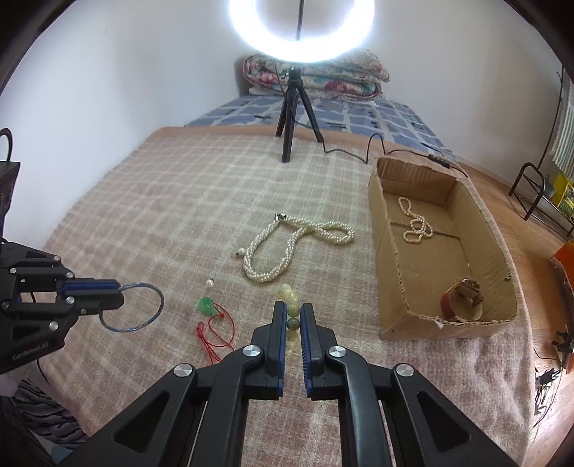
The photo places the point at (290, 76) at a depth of 345 mm.
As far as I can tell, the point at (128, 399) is 142 mm from the camera.
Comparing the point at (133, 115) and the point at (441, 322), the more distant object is the point at (133, 115).
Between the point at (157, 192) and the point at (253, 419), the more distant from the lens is the point at (157, 192).
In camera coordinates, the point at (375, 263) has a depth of 255 mm.
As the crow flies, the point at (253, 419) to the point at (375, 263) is 217 mm.
